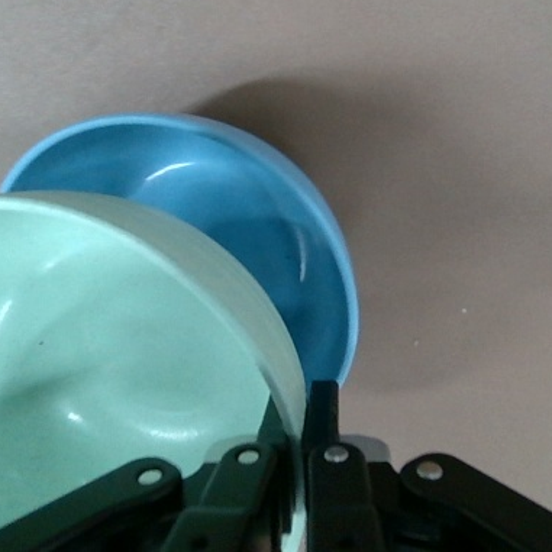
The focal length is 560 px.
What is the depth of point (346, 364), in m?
0.207
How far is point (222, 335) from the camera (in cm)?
18.7
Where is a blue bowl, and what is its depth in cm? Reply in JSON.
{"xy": [257, 220], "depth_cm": 22.1}
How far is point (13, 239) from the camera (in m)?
0.159
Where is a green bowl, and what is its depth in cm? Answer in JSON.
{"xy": [49, 349], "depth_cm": 18.5}
